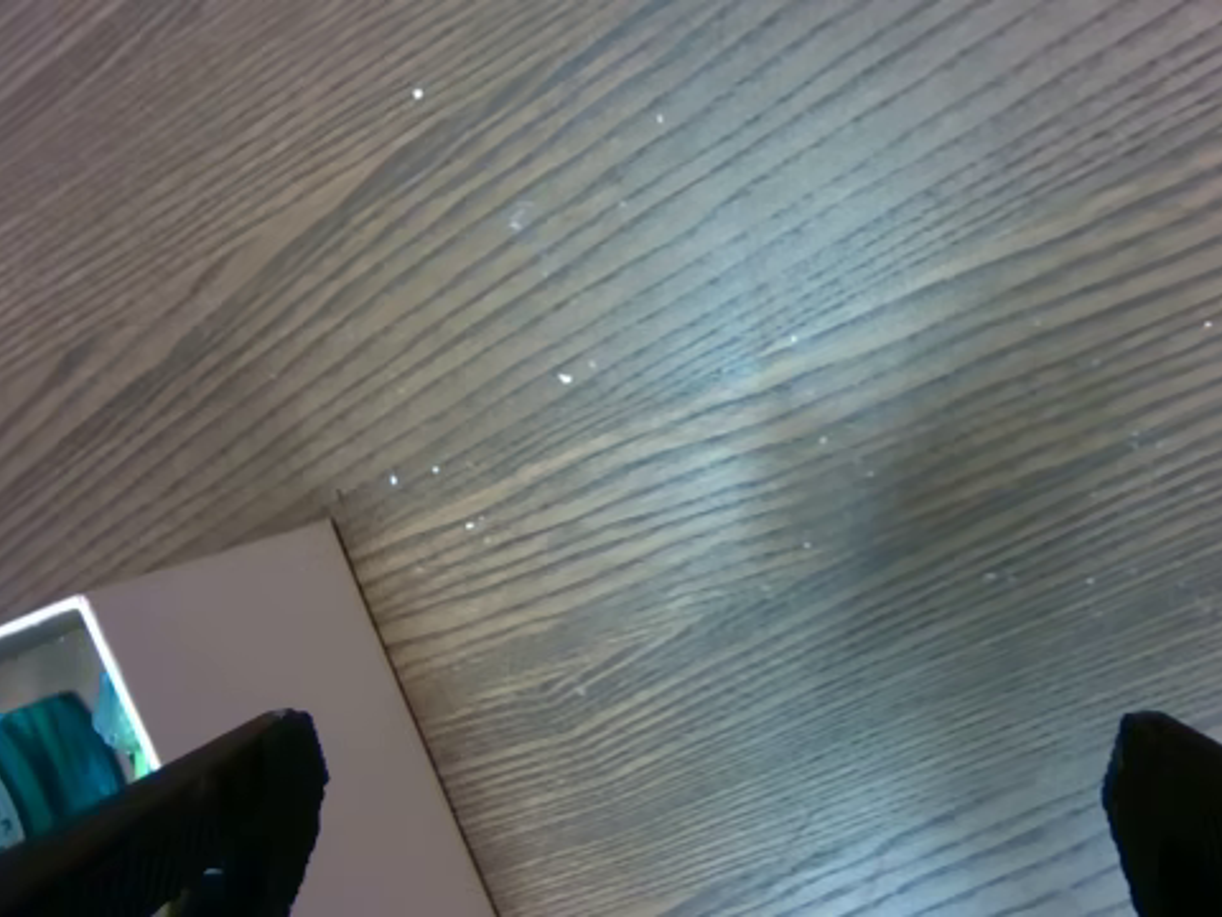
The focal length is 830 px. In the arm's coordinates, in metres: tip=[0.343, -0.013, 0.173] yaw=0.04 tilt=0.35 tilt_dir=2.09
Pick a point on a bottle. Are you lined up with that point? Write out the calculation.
Bottle: pixel (29, 767)
Going straight down, the gripper lands at: (797, 497)
Offset right in the picture ≈ -0.284 m
Offset up in the picture ≈ -0.108 m
Picture right, in the arm's axes = (cos(yaw), sin(yaw)) = (cos(0.04), sin(0.04)) = (0.999, 0.040)
Picture up, in the arm's axes = (-sin(yaw), cos(yaw)) = (-0.040, 0.999)
Move = offset right × picture right + offset up × picture up = -0.284 × (0.999, 0.040) + (-0.108) × (-0.040, 0.999) = (-0.279, -0.119) m
New position = tip + move = (0.343, -0.013) + (-0.279, -0.119) = (0.064, -0.132) m
Length of the move = √((-0.279)² + (-0.119)²) = 0.303 m
Lined up (within 0.02 m)? 0.303 ≥ 0.02, so no
